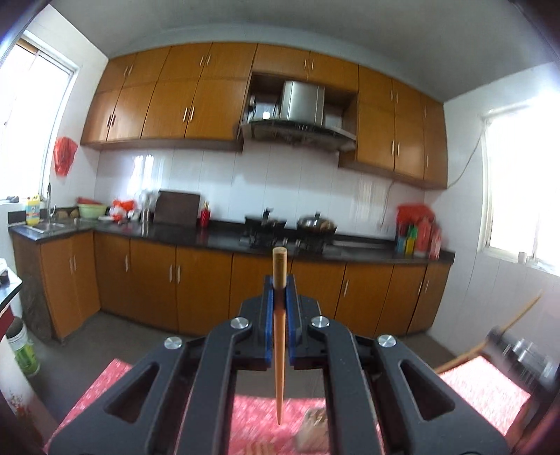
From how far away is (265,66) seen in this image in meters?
1.36

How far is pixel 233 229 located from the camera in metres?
1.82

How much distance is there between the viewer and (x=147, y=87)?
1.28 meters

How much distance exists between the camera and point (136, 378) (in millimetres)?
44

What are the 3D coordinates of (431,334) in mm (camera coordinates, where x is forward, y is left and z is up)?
(1565, -1528, -1061)

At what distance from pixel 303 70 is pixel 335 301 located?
71.34 inches

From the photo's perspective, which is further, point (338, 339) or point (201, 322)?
point (201, 322)

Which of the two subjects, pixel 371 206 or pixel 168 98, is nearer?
pixel 168 98

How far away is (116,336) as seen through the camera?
1.07 metres

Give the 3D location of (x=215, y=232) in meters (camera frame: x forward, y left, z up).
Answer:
(1.673, 0.506, -0.028)

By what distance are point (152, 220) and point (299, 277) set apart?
1.37 meters

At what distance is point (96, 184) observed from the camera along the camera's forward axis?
1.67m

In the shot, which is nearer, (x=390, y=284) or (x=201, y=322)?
(x=201, y=322)

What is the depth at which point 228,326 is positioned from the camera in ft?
0.24

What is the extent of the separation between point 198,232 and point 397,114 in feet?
6.48

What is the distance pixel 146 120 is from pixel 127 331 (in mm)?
1651

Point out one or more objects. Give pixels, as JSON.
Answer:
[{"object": "yellow jug", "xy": [33, 210]}]

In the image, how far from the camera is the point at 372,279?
1.44 m
